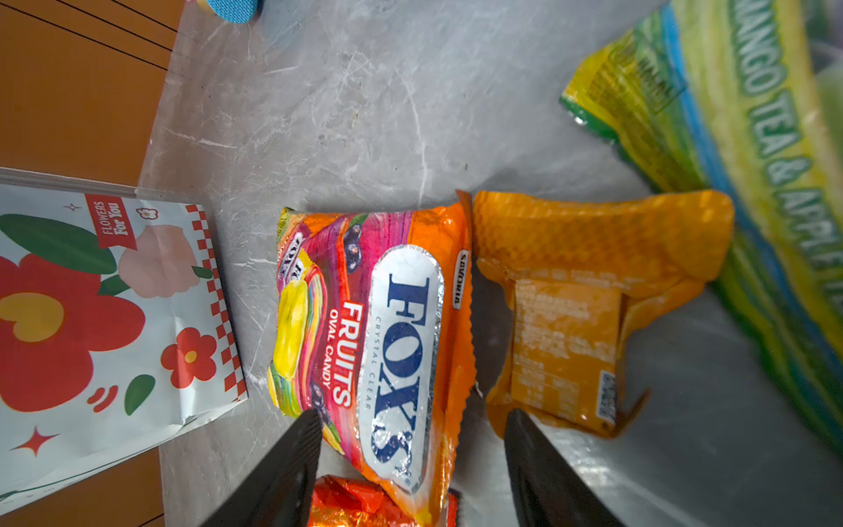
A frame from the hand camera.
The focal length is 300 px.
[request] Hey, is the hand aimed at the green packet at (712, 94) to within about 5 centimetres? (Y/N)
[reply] N.
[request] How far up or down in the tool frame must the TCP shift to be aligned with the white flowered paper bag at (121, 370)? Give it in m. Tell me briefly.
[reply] Move the gripper 0.081 metres down.
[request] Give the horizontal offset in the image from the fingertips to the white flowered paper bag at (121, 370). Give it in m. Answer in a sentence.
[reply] The arm's lateral step to align the jaws with the white flowered paper bag at (121, 370) is 0.210 metres left.
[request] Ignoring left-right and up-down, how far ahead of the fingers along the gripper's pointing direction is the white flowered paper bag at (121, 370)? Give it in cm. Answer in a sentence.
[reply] The fingertips would draw level with the white flowered paper bag at (121, 370) after a forward move of 9.9 centimetres.
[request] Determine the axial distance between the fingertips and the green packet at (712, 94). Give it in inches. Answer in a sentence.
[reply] Projected onto the approach axis, the distance from the fingertips to the green packet at (712, 94) comes to 0.6 inches.
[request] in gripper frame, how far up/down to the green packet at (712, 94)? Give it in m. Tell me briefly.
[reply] Shift 0.088 metres up.
